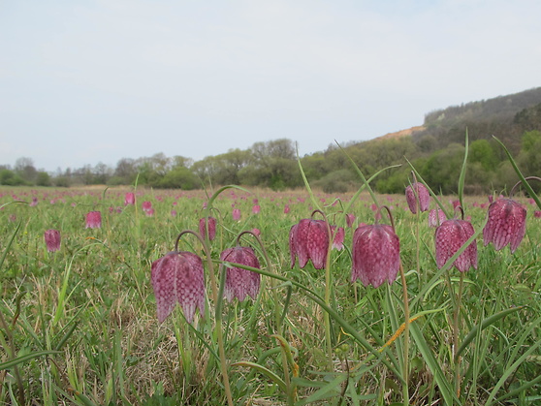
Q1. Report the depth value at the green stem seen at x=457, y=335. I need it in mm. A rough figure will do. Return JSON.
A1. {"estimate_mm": 381}

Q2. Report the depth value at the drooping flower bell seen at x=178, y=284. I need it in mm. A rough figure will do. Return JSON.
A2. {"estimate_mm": 321}

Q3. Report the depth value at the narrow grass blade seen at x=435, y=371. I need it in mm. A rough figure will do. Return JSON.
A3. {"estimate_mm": 352}

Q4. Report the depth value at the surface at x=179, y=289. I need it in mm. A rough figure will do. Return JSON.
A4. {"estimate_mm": 321}

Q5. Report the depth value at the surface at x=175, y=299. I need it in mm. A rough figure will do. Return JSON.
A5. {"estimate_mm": 323}

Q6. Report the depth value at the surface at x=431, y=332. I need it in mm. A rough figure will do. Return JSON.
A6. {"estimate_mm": 491}

